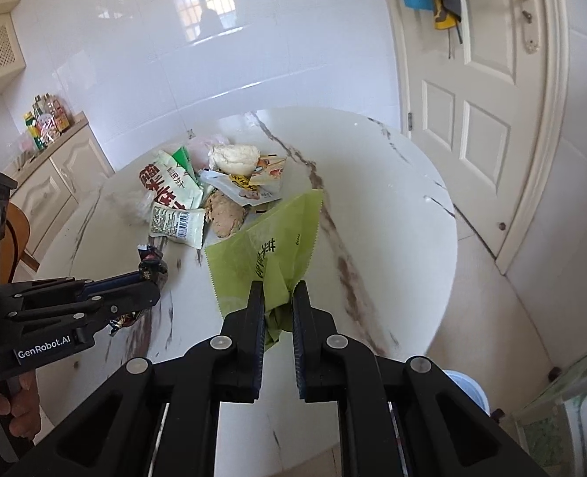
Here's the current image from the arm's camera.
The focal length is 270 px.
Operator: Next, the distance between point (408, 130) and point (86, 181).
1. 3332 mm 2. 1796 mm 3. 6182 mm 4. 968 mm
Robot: 2.
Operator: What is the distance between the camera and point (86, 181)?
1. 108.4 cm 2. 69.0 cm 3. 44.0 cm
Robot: 1.
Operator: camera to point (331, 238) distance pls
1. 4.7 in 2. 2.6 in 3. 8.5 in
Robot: 3.
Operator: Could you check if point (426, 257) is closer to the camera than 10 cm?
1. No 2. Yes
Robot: 1.
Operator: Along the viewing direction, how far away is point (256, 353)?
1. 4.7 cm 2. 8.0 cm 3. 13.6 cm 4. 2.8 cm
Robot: 2.
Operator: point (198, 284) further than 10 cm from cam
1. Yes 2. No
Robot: 1.
